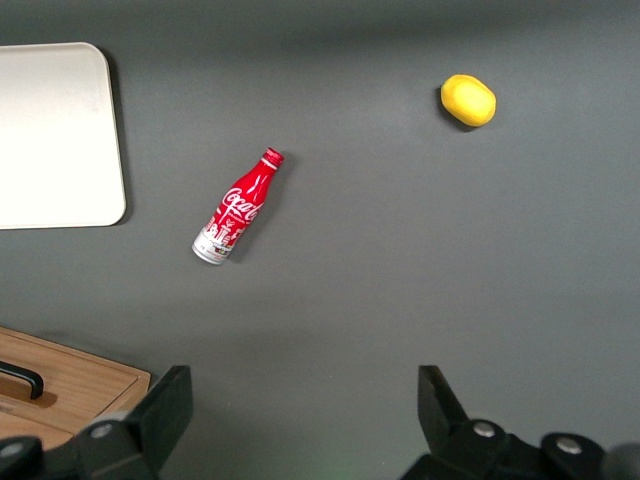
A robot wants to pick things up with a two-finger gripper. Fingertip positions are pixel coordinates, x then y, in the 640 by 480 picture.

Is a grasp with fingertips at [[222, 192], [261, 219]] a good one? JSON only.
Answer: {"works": true}

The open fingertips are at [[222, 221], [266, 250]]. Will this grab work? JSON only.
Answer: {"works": false, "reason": "finger_hits_object"}

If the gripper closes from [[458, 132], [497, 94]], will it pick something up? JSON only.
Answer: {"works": true}

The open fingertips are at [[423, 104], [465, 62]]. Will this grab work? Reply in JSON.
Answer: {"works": false, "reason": "slips"}

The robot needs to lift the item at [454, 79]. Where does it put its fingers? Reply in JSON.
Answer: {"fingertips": [[446, 123], [477, 75]]}

